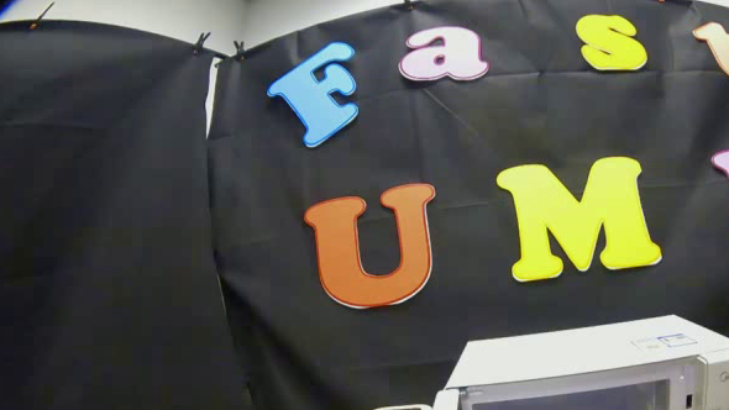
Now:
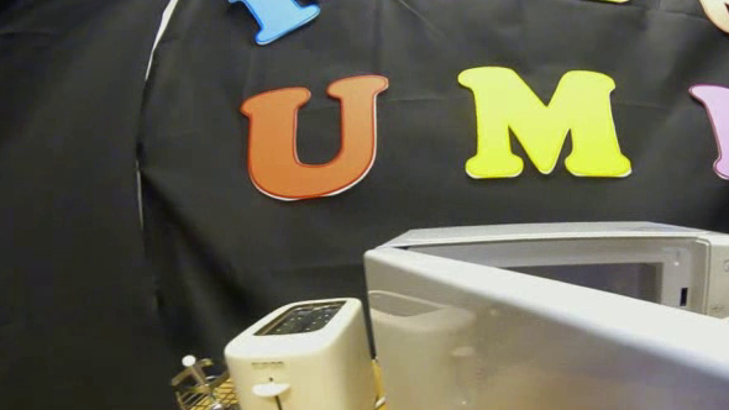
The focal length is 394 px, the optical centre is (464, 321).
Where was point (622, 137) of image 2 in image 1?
[651, 224]
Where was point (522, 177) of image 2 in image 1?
[562, 276]
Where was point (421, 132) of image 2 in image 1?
[470, 239]
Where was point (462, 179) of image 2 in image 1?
[510, 283]
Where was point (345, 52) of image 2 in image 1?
[389, 156]
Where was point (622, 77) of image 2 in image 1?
[646, 157]
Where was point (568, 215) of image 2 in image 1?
[606, 313]
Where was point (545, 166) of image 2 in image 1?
[582, 263]
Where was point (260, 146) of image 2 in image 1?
[327, 256]
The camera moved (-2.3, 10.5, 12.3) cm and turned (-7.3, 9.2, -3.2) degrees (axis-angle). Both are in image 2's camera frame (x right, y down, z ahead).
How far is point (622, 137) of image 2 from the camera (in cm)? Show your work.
In image 1: (651, 224)
Lens distortion: too large to triangulate
Depth by eye ≈ 71.2 cm
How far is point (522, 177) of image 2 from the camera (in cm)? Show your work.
In image 1: (562, 276)
Lens distortion: too large to triangulate
Depth by eye ≈ 72.6 cm
